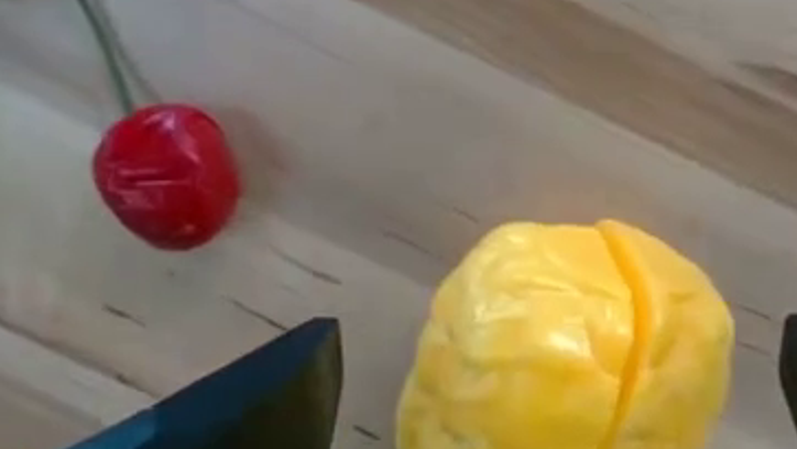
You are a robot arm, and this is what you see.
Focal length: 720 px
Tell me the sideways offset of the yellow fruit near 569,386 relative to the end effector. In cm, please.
left by 0.2
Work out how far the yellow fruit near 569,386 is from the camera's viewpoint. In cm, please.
9.0
